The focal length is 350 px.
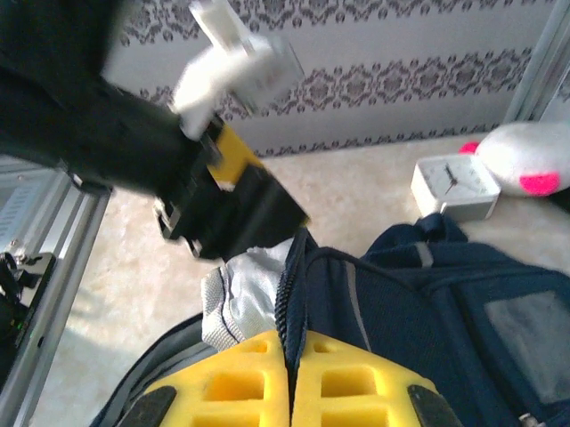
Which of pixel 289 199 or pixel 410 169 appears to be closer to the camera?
pixel 289 199

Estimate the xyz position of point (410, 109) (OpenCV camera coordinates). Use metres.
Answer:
(0.213, -0.183, 0.595)

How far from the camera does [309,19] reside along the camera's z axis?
478mm

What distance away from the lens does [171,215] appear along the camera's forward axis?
20.6cm

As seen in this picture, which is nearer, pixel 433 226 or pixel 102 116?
pixel 102 116

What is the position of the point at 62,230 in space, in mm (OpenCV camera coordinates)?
(-305, 19, 477)

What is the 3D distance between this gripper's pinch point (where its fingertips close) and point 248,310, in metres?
0.018

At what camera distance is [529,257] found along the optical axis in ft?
1.298

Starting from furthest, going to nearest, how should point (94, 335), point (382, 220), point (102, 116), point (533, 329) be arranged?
point (382, 220), point (94, 335), point (533, 329), point (102, 116)

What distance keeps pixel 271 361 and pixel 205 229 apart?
0.142 meters

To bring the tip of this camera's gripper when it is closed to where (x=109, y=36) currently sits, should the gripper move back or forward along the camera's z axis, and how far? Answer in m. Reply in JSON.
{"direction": "forward", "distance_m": 0.046}

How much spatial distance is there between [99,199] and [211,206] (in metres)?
0.401

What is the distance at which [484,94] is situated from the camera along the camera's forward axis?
1.933 ft

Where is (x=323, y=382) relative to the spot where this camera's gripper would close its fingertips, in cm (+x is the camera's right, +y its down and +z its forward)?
(0.7, -0.2, -2.4)

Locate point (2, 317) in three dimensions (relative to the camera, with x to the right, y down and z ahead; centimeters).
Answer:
(-28.5, 10.1, 34.9)

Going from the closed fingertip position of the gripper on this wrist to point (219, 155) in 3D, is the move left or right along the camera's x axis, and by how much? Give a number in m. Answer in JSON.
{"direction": "left", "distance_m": 0.037}

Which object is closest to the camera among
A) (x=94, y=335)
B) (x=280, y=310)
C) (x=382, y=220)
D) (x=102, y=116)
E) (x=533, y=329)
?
(x=280, y=310)

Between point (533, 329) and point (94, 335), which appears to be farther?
point (94, 335)

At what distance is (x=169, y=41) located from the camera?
47.8 centimetres

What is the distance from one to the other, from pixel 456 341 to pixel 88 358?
0.343 meters

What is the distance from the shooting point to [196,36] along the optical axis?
478 millimetres

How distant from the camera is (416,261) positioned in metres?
0.330

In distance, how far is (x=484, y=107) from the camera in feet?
1.987

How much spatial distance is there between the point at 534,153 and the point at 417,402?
0.454 m

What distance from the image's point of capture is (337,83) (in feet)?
1.804

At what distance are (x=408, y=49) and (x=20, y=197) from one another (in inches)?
24.90

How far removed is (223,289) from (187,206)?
3.64 inches
